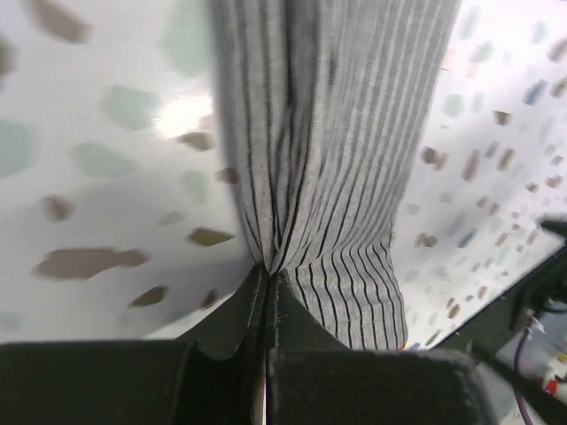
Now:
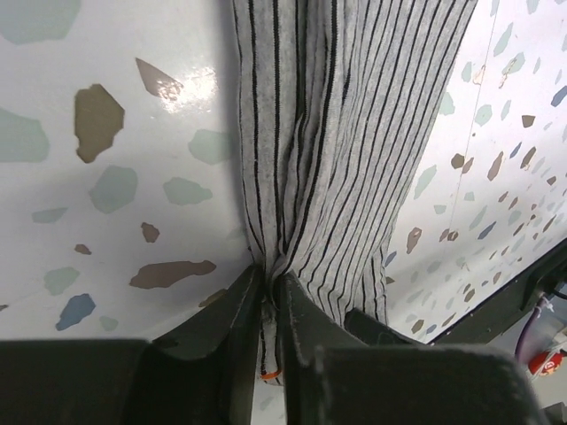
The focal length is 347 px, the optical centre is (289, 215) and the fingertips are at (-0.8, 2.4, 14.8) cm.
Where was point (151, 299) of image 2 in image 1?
[63, 293]
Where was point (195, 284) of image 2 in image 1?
[123, 278]
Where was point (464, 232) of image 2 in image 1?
[442, 238]
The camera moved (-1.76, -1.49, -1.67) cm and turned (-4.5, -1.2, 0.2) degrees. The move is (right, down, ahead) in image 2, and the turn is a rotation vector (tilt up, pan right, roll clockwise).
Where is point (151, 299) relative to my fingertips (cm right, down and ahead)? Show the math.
In image 1: (63, 293)
Lens distortion: small
Corrected for the turn = (63, 293) rotated by (4.5, 1.2, -0.2) degrees = (77, 265)
Disparity in x = 77 − 151 = -74 px
Pixels from centre = 77 − 289 = -212 px
Depth = (focal length × move right − pixels from centre × move ahead) ÷ disparity = (347 × (-1.76) − (-212) × (-1.67)) ÷ (-74) = (-610.72 − 354.04) ÷ (-74) = -964.76 ÷ (-74) = 13.0 cm
Right of the camera = (x − centre x) × depth ÷ focal length = (151 − 289) × 13.0 ÷ 347 = -5.2 cm
Down from the camera = (y − centre y) × depth ÷ focal length = (299 − 215) × 13.0 ÷ 347 = 3.1 cm
Offset = (right, down, depth) − fingertips = (-5.2, 3.1, 13.0) − (-0.8, 2.4, 14.8) = (-4.4, 0.7, -1.8) cm
Is that point where the fingertips would close? maybe
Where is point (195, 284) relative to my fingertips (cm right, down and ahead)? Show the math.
In image 1: (123, 278)
Lens distortion: small
Corrected for the turn = (123, 278) rotated by (4.5, 1.2, -0.2) degrees = (134, 250)
Disparity in x = 134 − 195 = -61 px
Pixels from centre = 134 − 289 = -155 px
Depth = (focal length × move right − pixels from centre × move ahead) ÷ disparity = (347 × (-1.76) − (-155) × (-1.67)) ÷ (-61) = (-610.72 − 258.85) ÷ (-61) = -869.57 ÷ (-61) = 14.3 cm
Right of the camera = (x − centre x) × depth ÷ focal length = (195 − 289) × 14.3 ÷ 347 = -3.9 cm
Down from the camera = (y − centre y) × depth ÷ focal length = (284 − 215) × 14.3 ÷ 347 = 2.8 cm
Offset = (right, down, depth) − fingertips = (-3.9, 2.8, 14.3) − (-0.8, 2.4, 14.8) = (-3.1, 0.4, -0.5) cm
Is that point where the fingertips would close? maybe
